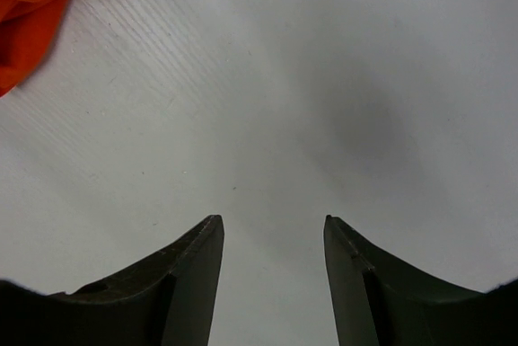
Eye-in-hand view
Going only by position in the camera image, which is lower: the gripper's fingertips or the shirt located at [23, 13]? the gripper's fingertips
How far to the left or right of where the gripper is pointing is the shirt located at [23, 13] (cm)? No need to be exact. left 13
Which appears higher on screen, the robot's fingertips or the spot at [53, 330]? the robot's fingertips
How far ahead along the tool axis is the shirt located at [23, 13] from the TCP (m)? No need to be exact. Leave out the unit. 0.10
